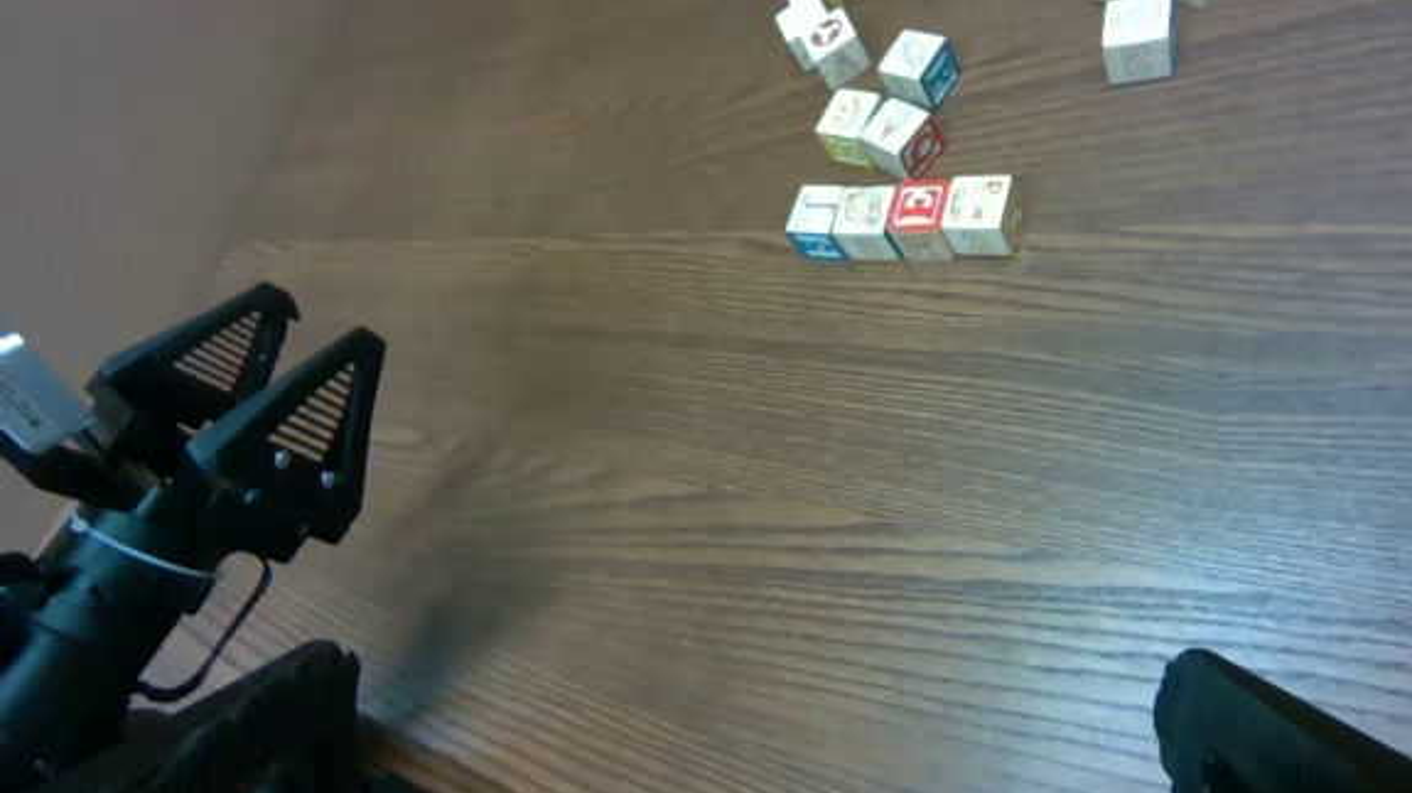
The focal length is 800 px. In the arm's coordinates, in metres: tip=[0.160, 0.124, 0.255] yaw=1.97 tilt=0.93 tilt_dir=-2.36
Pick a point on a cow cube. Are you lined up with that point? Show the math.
Cow cube: at (985, 202)
Spot straight below the gripper: (1081, 727)
Offset right in the picture ≈ -0.009 m
Offset up in the picture ≈ 0.239 m
Picture right, in the arm's axes = (cos(yaw), sin(yaw)) = (cos(1.97), sin(1.97)) = (-0.389, 0.921)
Picture up, in the arm's axes = (-sin(yaw), cos(yaw)) = (-0.921, -0.389)
Move = offset right × picture right + offset up × picture up = -0.009 × (-0.389, 0.921) + 0.239 × (-0.921, -0.389) = (-0.217, -0.101) m
New position = tip + move = (0.160, 0.124) + (-0.217, -0.101) = (-0.057, 0.023) m
Distance to move = √((-0.217)² + (-0.101)²) = 0.239 m
Lined up (within 0.02 m)? 0.239 ≥ 0.02, so no
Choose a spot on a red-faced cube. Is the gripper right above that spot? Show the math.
Red-faced cube: at (919, 192)
Spot straight below the gripper: (1081, 727)
Offset right in the picture ≈ -0.041 m
Offset up in the picture ≈ 0.256 m
Picture right, in the arm's axes = (cos(yaw), sin(yaw)) = (cos(1.97), sin(1.97)) = (-0.389, 0.921)
Picture up, in the arm's axes = (-sin(yaw), cos(yaw)) = (-0.921, -0.389)
Move = offset right × picture right + offset up × picture up = -0.041 × (-0.389, 0.921) + 0.256 × (-0.921, -0.389) = (-0.220, -0.137) m
New position = tip + move = (0.160, 0.124) + (-0.220, -0.137) = (-0.060, -0.013) m
Distance to move = √((-0.220)² + (-0.137)²) = 0.259 m
Lined up (within 0.02 m)? 0.259 ≥ 0.02, so no
